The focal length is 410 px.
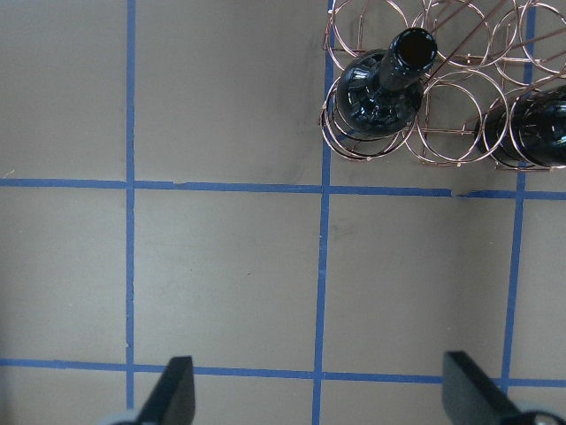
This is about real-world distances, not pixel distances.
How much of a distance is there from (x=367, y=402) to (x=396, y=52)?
45.0cm

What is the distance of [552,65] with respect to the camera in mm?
487

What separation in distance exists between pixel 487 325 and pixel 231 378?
33.6cm

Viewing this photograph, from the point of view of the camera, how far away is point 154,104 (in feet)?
1.656

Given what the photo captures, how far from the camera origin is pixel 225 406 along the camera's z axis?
53.8 cm

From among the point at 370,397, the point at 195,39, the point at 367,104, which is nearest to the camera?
the point at 367,104

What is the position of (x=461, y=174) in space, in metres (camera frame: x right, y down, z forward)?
(0.212, -0.043, 0.501)

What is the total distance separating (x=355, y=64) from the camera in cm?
33.3

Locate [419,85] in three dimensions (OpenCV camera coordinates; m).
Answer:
(0.104, -0.098, 0.324)

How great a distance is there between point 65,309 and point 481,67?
60.5 cm

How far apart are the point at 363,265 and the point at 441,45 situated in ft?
0.923

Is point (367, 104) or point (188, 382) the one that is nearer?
point (188, 382)

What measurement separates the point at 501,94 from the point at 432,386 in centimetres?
36.6

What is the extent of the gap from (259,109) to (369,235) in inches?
8.14

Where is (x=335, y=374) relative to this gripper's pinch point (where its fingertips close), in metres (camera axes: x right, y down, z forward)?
(0.050, 0.154, 0.369)

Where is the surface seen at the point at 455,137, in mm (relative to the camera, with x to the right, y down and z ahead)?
(203, -88, 498)

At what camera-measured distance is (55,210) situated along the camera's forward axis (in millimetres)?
520

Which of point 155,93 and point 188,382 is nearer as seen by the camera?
point 188,382

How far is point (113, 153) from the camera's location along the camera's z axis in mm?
512

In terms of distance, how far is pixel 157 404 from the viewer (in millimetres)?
113

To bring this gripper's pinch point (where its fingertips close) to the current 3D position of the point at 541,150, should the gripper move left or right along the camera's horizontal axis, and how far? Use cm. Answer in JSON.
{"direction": "right", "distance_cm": 21.1}

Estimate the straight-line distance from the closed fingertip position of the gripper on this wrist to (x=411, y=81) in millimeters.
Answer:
194

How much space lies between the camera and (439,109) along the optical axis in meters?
0.495

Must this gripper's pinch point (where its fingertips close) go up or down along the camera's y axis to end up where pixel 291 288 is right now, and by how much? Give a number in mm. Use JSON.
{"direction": "down", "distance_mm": 40}

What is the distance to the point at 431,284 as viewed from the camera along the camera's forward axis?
1.690 ft

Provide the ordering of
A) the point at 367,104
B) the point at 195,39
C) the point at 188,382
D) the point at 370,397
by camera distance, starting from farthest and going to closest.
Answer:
the point at 370,397 > the point at 195,39 > the point at 367,104 > the point at 188,382
